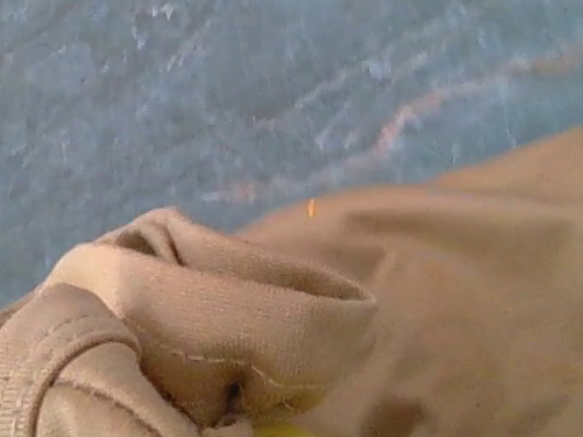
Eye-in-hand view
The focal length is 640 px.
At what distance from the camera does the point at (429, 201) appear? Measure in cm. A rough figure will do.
21cm
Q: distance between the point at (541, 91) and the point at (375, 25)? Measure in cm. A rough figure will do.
7cm
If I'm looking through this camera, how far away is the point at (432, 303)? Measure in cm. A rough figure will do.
21cm
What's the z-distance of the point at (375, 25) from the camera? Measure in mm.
263mm
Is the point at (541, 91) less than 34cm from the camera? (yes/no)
Yes
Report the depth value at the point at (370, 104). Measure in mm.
258mm
